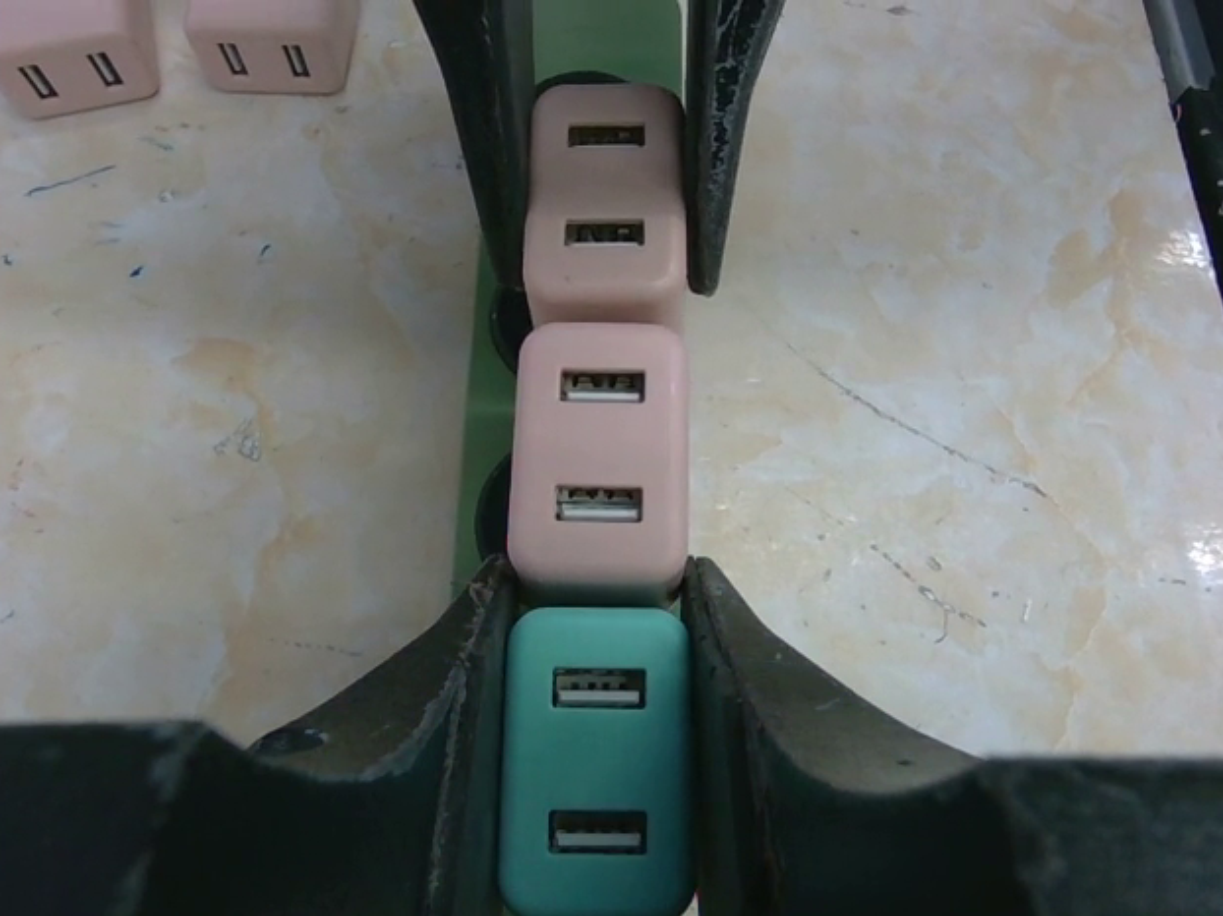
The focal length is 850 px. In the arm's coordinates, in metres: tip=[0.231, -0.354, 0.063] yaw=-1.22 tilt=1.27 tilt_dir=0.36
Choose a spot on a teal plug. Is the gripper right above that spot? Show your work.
Teal plug: pixel (596, 751)
Spot straight below the gripper: (601, 582)
Gap right in the picture ~ 0.000 m
Gap up in the picture ~ -0.031 m
Picture right, in the arm's axes = (cos(yaw), sin(yaw)) = (cos(-1.22), sin(-1.22)) = (0.344, -0.939)
Picture up, in the arm's axes = (-sin(yaw), cos(yaw)) = (0.939, 0.344)
Move = gap right * picture right + gap up * picture up = 0.000 * (0.344, -0.939) + (-0.031) * (0.939, 0.344) = (-0.029, -0.011) m
Goal = tip + move = (0.231, -0.354) + (-0.029, -0.011) = (0.202, -0.365) m
Distance to move = sqrt((-0.029)**2 + (-0.011)**2) = 0.031 m
Lined up (within 0.02 m)? 0.031 >= 0.02, so no
